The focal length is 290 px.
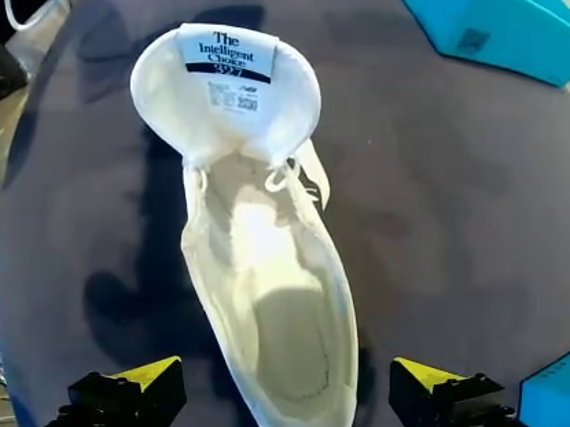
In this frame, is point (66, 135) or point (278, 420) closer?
point (278, 420)

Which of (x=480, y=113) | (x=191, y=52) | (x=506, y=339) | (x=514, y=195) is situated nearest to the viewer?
(x=191, y=52)

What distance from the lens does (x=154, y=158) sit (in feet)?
0.88

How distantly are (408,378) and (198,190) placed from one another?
5.03 inches

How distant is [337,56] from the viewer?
299 millimetres

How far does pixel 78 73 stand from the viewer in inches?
12.70

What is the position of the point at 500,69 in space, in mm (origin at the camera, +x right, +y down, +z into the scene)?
(315, -233, 304)

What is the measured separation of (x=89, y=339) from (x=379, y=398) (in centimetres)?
28.1

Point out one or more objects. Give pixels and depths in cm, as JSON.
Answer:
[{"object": "white tongue", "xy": [225, 85], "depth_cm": 11.8}]

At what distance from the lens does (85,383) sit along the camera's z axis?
60 millimetres

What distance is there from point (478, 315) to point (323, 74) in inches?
11.47

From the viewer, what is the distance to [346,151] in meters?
0.26

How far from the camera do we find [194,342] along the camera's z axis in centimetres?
21.8

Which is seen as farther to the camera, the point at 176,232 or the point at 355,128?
the point at 355,128

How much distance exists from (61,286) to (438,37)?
1.773 ft

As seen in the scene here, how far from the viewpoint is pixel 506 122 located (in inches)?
10.86

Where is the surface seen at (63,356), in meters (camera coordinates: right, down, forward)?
(-0.239, 0.140, 0.212)

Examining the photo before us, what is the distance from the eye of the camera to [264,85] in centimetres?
11.2
